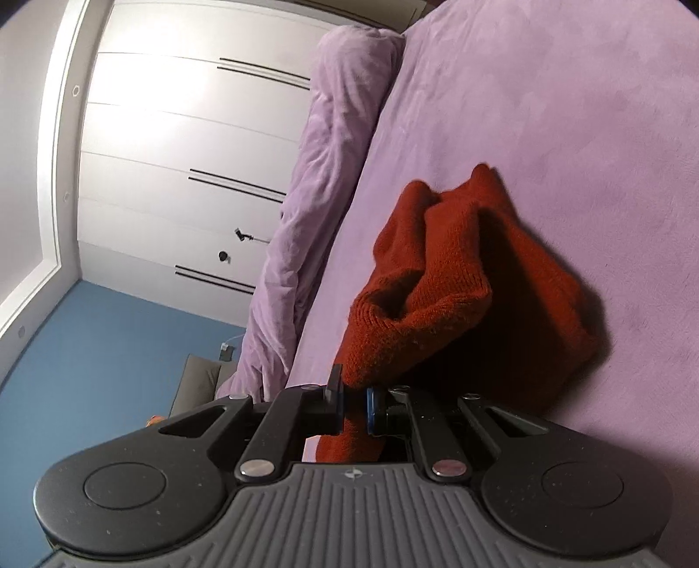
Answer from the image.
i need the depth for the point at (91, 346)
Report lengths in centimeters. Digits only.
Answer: 195
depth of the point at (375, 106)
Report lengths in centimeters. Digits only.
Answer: 68
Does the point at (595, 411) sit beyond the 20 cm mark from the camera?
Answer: nope
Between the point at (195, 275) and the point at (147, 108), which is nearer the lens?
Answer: point at (147, 108)
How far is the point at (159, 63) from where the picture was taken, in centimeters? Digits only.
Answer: 143
